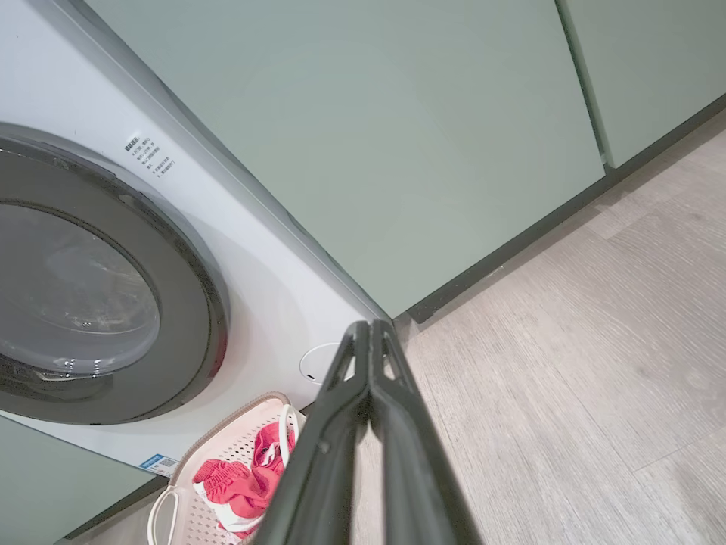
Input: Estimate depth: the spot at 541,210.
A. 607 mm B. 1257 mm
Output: A. 607 mm
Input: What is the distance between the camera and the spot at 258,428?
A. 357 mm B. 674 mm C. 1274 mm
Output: B. 674 mm
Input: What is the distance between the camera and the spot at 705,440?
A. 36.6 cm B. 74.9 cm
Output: A. 36.6 cm
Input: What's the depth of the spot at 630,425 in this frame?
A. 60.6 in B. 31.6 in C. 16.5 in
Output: C. 16.5 in
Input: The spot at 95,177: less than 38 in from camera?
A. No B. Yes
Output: B. Yes
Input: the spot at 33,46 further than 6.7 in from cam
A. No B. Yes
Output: B. Yes
